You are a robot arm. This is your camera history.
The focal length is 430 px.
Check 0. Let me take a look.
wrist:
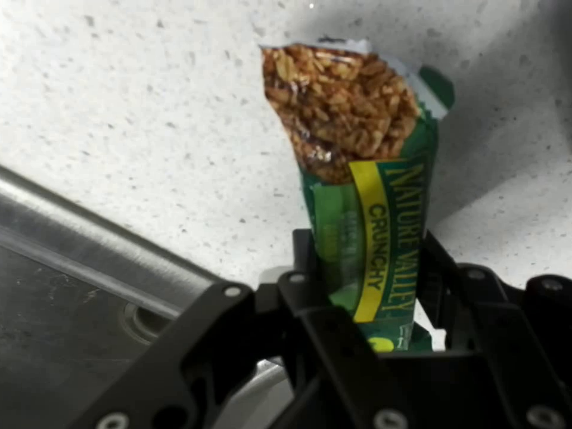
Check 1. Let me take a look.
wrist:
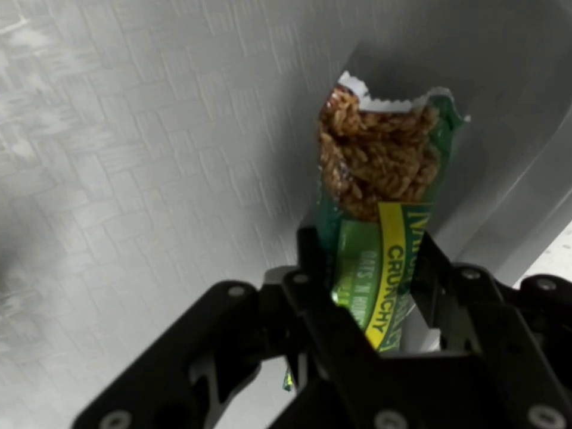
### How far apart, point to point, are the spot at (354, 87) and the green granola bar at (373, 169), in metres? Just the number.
0.025

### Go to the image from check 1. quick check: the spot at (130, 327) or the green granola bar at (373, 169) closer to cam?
green granola bar at (373, 169)

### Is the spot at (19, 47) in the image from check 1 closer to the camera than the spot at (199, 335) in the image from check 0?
nope

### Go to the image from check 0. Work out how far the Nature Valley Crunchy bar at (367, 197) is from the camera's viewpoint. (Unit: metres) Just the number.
0.133

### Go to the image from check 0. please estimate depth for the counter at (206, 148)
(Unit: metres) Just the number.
0.168

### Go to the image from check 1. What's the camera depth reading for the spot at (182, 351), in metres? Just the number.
0.096

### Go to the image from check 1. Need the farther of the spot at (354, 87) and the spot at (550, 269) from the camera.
spot at (550, 269)

